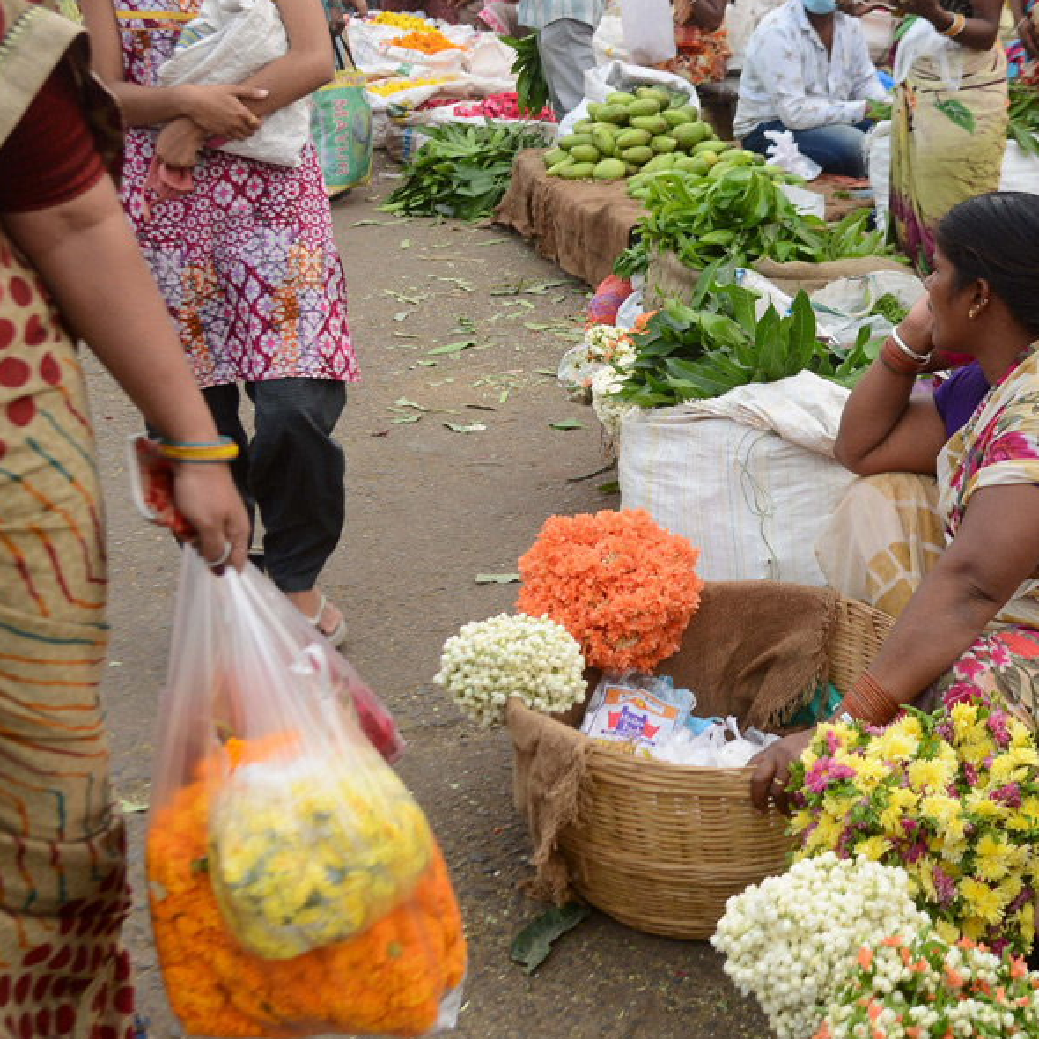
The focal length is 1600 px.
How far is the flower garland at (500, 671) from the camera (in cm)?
296.7
